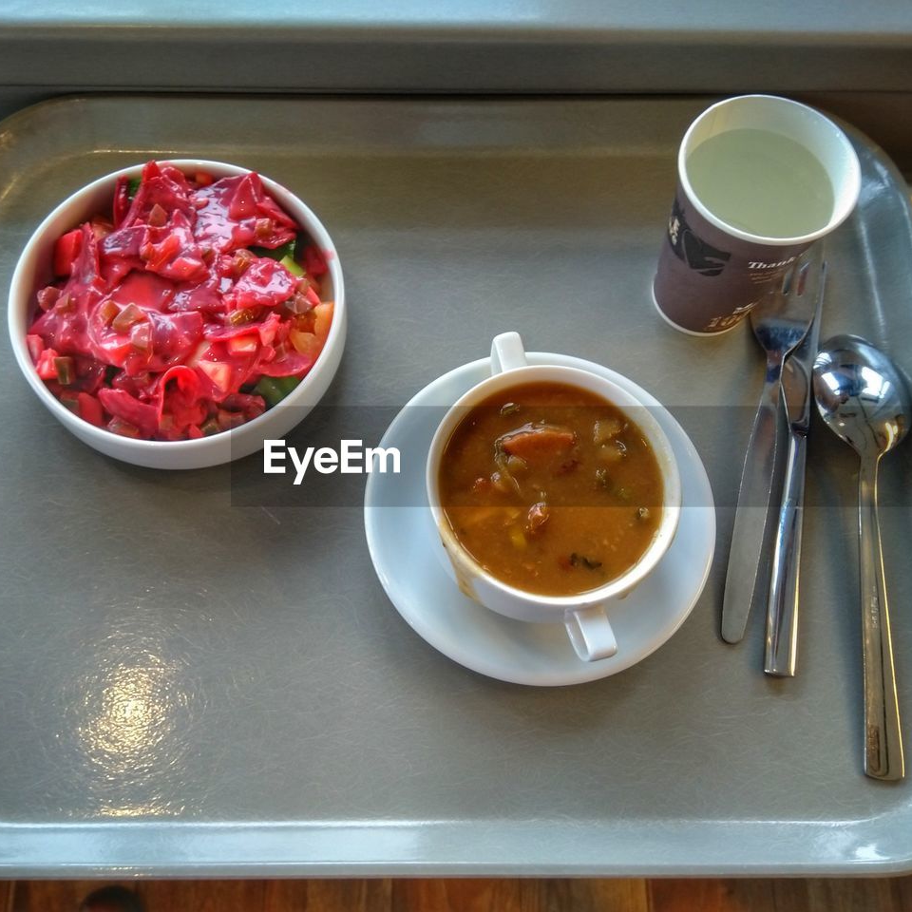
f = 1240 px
the white ceramic bowl near (205,446) width	6 inches
estimated width of the white saucer	6 inches
the metal spoon measured length	8 inches
